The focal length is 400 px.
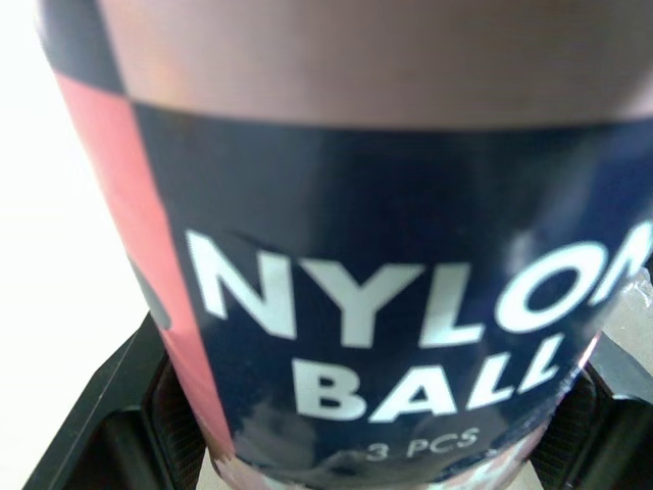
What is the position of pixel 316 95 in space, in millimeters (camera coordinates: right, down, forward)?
(-1, -13, 34)

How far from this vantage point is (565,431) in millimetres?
61

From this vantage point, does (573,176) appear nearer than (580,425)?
Yes

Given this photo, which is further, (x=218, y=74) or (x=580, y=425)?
(x=580, y=425)

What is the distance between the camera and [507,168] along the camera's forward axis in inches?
1.43

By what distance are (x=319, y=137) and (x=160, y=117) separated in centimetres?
1.6

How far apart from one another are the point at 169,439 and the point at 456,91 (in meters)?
0.062

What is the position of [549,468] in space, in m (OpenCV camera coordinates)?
(0.037, 0.037, 0.065)

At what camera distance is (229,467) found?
0.064 metres

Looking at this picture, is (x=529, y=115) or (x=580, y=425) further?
(x=580, y=425)

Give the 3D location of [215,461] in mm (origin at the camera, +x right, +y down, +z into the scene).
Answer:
(-19, 37, 68)

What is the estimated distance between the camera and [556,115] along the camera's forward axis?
3.5 centimetres

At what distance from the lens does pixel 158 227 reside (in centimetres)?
4.5

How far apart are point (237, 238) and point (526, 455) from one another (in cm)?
5.8

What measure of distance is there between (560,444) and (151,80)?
0.248ft

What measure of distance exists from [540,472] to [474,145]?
2.43 inches

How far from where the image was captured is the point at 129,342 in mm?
65

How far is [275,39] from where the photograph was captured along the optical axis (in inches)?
1.27

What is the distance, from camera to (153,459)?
6.0 cm

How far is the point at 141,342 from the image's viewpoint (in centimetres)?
6.5
